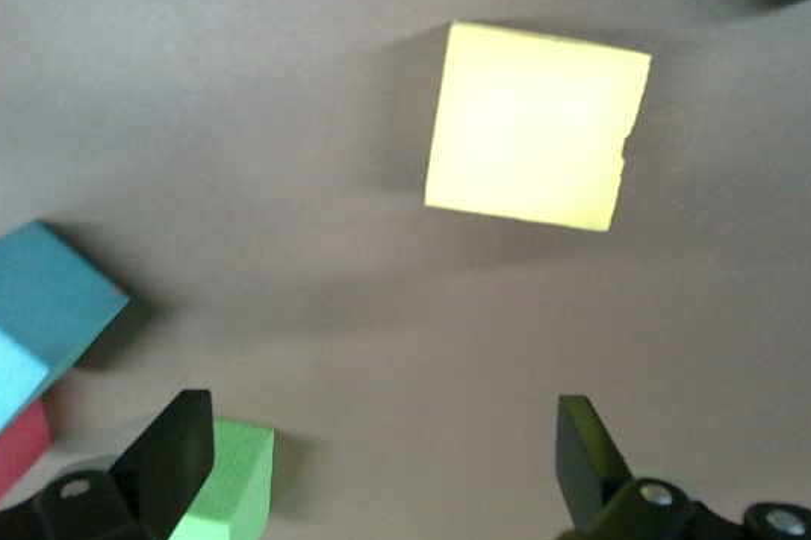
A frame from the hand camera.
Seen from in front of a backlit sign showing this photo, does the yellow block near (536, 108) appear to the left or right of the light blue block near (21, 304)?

right

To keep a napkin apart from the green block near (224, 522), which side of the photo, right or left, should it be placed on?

right

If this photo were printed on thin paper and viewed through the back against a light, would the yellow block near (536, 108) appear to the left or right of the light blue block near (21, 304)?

left

